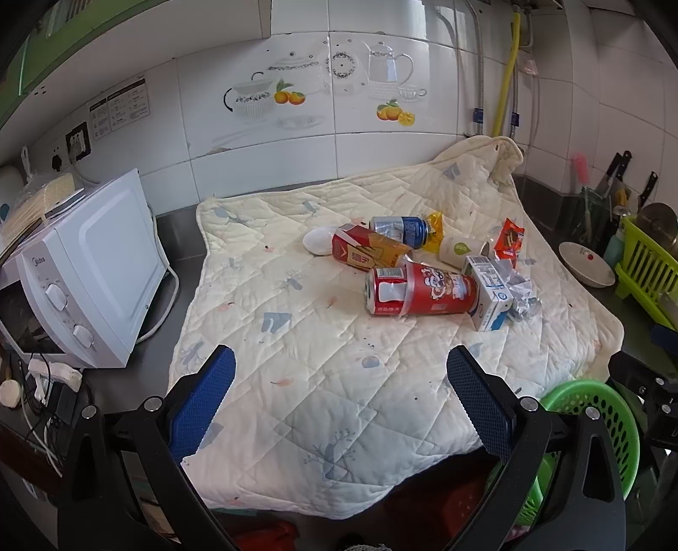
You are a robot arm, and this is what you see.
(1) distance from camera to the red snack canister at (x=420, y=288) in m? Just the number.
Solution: 0.338
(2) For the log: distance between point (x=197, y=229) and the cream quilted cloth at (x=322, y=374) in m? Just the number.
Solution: 0.457
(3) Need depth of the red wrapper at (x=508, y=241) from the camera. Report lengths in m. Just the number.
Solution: 0.415
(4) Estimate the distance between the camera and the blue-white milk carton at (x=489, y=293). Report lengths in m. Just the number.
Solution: 0.318
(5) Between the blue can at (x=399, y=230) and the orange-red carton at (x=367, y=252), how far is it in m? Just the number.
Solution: 0.102
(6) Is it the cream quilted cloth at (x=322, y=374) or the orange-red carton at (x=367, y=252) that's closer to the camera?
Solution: cream quilted cloth
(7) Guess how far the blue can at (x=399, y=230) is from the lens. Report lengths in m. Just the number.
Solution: 0.498
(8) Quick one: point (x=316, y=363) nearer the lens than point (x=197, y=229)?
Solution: Yes.
